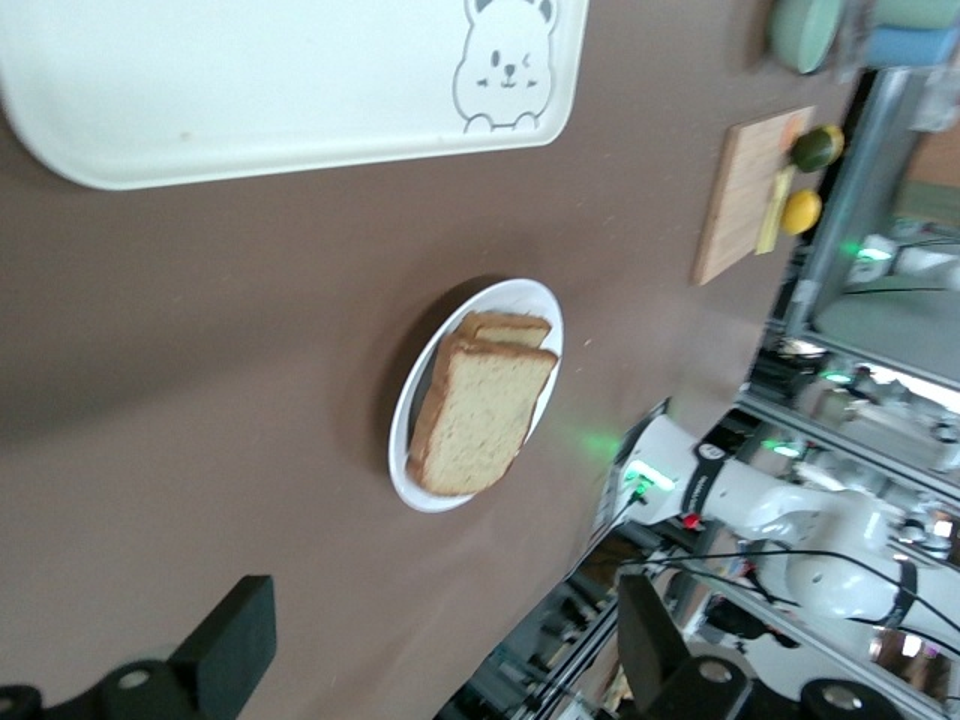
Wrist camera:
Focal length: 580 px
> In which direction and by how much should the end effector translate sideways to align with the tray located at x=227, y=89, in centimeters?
left 11.4
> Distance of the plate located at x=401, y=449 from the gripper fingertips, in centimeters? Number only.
31.0
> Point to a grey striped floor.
not in this picture
